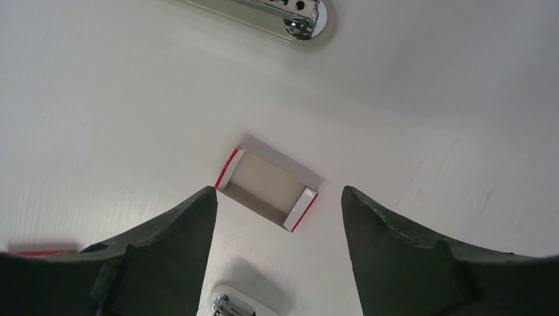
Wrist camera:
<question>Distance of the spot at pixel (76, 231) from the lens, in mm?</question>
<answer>240mm.</answer>
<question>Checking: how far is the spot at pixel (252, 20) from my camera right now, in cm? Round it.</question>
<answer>19cm.</answer>
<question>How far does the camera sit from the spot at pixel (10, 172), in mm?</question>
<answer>234mm.</answer>
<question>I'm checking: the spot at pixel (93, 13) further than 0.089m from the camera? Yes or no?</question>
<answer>Yes.</answer>
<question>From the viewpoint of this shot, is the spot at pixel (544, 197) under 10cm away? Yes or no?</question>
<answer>No.</answer>
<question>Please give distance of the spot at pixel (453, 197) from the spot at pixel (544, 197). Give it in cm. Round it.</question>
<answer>6cm.</answer>
